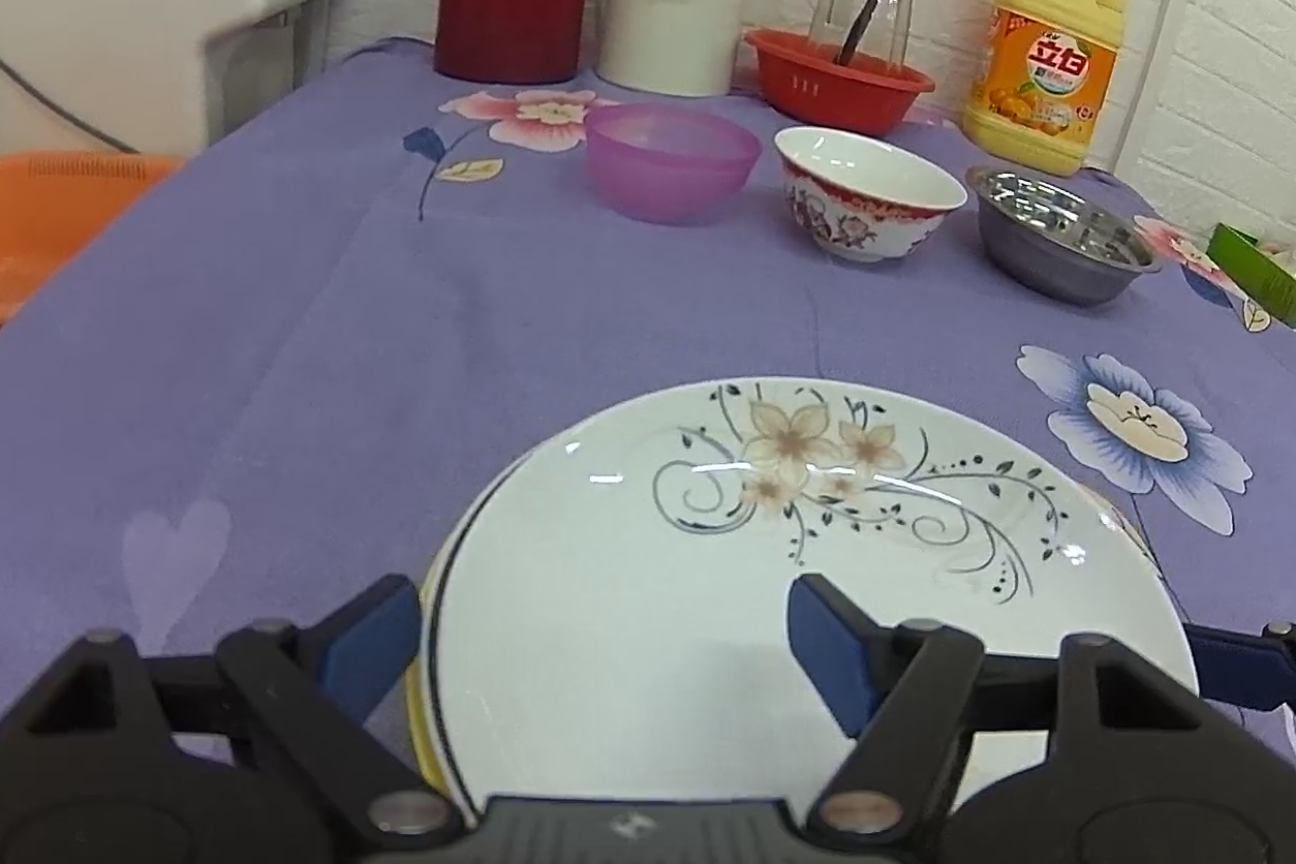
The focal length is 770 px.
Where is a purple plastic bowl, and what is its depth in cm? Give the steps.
Location: (664, 163)
Edge pixels: (588, 157), (751, 170)
Span in the image = sqrt((751 - 588)^2 + (170 - 157)^2) = 164 px
Actual span: about 8.7 cm
Depth = focal length * actual span / span in the image = 770 * 8.7 / 164 = 40.8 cm
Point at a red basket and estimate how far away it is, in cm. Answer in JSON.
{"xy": [864, 98], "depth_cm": 62.2}
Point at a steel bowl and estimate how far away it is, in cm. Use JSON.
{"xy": [1077, 252], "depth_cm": 38.6}
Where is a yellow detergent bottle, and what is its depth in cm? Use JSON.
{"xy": [1054, 37], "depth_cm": 63.7}
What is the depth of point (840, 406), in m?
0.227
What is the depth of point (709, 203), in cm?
40.5
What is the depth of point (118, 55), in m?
0.524
